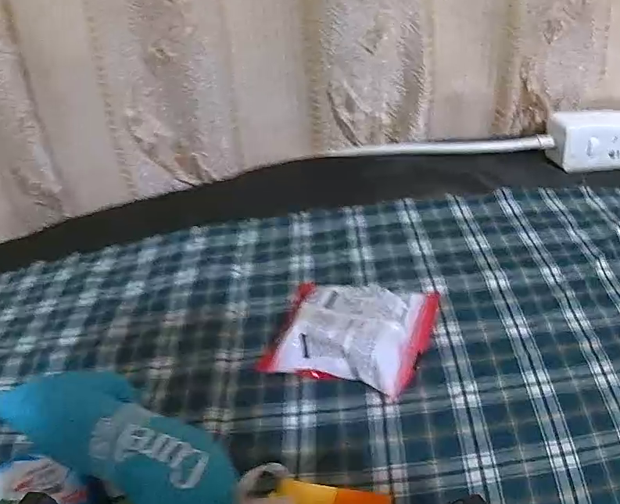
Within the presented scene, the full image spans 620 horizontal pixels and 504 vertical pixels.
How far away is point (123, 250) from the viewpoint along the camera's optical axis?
361 millimetres

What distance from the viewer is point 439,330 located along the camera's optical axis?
0.24m

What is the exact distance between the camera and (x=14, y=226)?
42.1cm

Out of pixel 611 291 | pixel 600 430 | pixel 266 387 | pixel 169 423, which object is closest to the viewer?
pixel 169 423

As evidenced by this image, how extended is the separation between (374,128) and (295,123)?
6.6 centimetres

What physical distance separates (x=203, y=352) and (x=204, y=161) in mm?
215

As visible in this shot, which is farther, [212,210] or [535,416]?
[212,210]

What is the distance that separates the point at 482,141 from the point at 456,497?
31.5 cm

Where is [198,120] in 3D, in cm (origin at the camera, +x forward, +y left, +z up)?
(38.9, 8.9, 11.3)

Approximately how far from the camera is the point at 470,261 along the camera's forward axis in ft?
0.94

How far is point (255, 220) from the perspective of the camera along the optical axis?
1.185 ft

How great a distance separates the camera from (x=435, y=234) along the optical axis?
31.4 cm

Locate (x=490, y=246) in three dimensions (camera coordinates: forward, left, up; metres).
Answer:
(0.296, -0.116, 0.008)

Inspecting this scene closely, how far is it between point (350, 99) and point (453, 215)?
12.7 centimetres

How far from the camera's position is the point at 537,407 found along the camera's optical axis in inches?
7.59

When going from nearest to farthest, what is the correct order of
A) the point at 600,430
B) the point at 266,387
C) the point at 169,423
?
the point at 169,423, the point at 600,430, the point at 266,387

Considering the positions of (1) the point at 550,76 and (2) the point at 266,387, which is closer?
(2) the point at 266,387

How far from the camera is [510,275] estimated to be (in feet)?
0.89

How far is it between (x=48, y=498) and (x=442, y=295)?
0.23 metres

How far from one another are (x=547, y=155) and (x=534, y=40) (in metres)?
0.10

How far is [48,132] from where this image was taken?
0.37 m

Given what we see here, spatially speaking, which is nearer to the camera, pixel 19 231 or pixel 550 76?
pixel 550 76

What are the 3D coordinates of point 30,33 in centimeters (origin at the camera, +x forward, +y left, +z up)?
(31.1, 21.1, 19.0)
